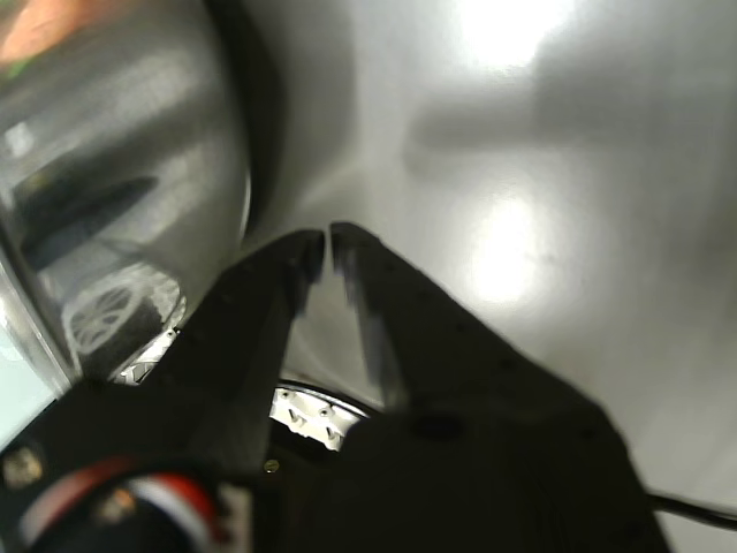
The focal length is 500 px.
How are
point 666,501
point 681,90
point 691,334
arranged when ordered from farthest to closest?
point 666,501 > point 691,334 > point 681,90

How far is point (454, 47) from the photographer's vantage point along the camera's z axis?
0.110 meters

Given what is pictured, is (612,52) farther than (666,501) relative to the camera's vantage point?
No

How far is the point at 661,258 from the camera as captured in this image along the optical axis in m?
0.111

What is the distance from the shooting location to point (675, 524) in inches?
6.30

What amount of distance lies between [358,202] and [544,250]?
62mm

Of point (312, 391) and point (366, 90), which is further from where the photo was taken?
point (312, 391)

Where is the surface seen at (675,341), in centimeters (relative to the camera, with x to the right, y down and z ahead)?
(9.5, 1.8, 12.1)

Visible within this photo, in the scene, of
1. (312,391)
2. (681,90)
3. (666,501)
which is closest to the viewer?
(681,90)

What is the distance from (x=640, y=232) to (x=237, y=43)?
0.443 feet

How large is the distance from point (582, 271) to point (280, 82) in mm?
108

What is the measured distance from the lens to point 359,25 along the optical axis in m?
0.120

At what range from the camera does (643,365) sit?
134 mm

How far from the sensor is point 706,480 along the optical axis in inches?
5.54

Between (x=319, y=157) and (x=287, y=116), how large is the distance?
1.7cm

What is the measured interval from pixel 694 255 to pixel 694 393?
5.4 cm

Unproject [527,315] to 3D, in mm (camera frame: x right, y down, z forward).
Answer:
(54, 11, 151)

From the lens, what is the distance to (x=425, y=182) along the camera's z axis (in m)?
0.143

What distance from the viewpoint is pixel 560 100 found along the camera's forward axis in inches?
4.07

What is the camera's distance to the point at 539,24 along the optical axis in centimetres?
9.4

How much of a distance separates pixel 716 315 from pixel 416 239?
99mm

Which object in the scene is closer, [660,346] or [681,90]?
[681,90]

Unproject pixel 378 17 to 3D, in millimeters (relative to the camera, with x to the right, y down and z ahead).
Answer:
(6, -68, 115)
